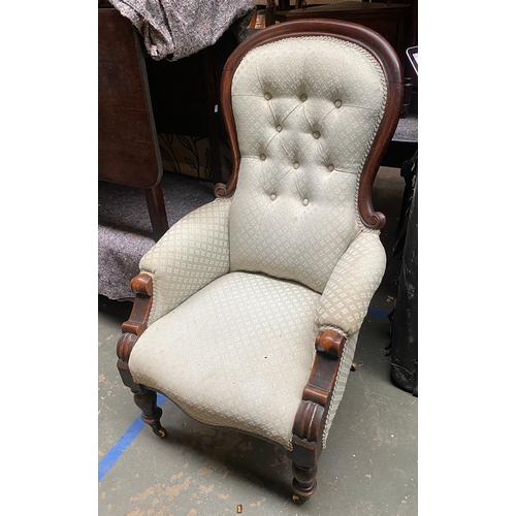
Which is physically bigger? the cream upholstered chair at (275, 247) or the tufted chair back at (301, 150)
a. the cream upholstered chair
b. the tufted chair back
Answer: a.
Width of the chair seat cushion at (234, 354) greater than 0.21 meters?
a. Yes
b. No
Answer: a.
Which of the black bag at (407, 305) and the chair seat cushion at (234, 354) is at the greater distance from the camera?
a. the black bag
b. the chair seat cushion
Answer: a.
